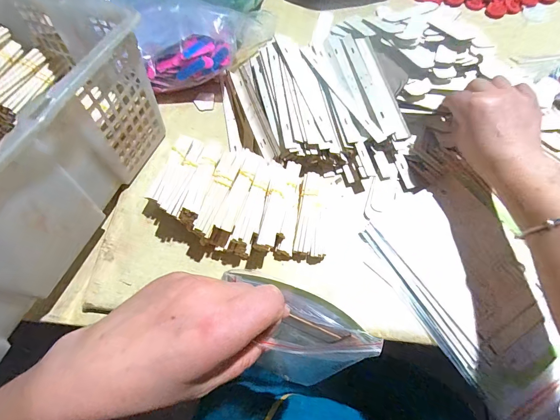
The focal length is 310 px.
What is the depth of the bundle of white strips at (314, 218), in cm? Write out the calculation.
Edges: (317, 175), (307, 263)
Physical size ≈ 11.1 cm
Size in pixels = √((317 - 307)² + (263 - 175)²) = 89 px
Distance = focal length · physical size / size in pixels = 310 · 11.1 / 89 = 38.7 cm
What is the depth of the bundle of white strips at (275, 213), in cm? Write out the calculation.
Edges: (287, 166), (272, 251)
Physical size ≈ 10.8 cm
Size in pixels = √((287 - 272)² + (251 - 166)²) = 86 px
Distance = focal length · physical size / size in pixels = 310 · 10.8 / 86 = 38.9 cm
